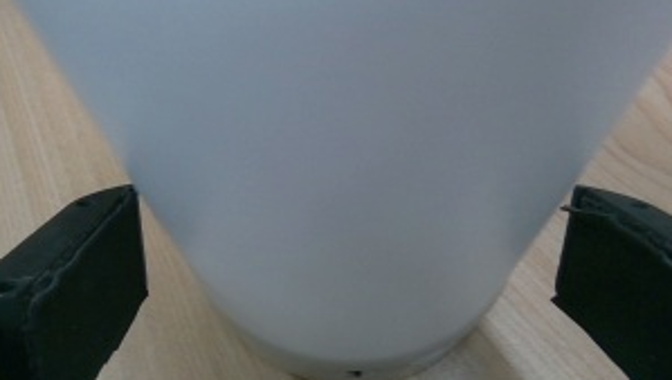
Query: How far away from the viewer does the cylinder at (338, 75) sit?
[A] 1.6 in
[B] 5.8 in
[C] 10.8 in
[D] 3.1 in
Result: A
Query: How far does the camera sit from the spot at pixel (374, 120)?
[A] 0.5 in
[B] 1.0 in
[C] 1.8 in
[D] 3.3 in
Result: C
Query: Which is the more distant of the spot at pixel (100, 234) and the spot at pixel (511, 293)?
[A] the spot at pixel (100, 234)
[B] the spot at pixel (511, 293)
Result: B
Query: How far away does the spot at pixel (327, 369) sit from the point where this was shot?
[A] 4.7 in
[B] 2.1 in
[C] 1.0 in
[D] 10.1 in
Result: A
